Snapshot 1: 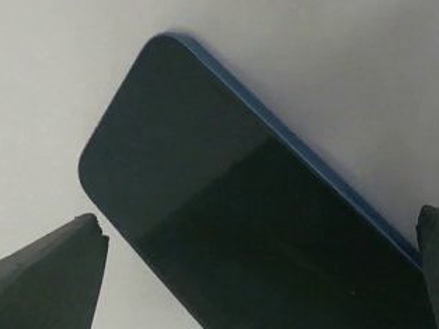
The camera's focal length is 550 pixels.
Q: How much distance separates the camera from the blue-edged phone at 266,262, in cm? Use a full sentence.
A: The blue-edged phone at 266,262 has a depth from the camera of 16.8 centimeters.
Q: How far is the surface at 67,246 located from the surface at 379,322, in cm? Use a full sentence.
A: A straight line from the surface at 67,246 to the surface at 379,322 would be 8.7 centimeters long.
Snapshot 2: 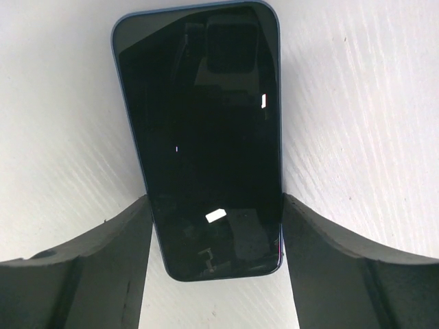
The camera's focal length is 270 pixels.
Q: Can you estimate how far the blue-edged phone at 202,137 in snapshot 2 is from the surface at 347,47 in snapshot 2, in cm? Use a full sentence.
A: The Euclidean distance from the surface at 347,47 in snapshot 2 to the blue-edged phone at 202,137 in snapshot 2 measures 7.6 centimeters.
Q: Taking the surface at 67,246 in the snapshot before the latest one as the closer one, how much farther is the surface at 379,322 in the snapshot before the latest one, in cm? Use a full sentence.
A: The distance from the camera to the surface at 379,322 in the snapshot before the latest one exceeds that to the surface at 67,246 in the snapshot before the latest one by 2.7 centimeters.
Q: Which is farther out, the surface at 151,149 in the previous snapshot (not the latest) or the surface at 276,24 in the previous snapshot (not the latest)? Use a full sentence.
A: Out of the surface at 151,149 in the previous snapshot (not the latest) and the surface at 276,24 in the previous snapshot (not the latest), the one further from the camera is the surface at 151,149 in the previous snapshot (not the latest).
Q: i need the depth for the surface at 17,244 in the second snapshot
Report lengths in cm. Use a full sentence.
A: The surface at 17,244 in the second snapshot sits 16.6 centimeters from the camera.
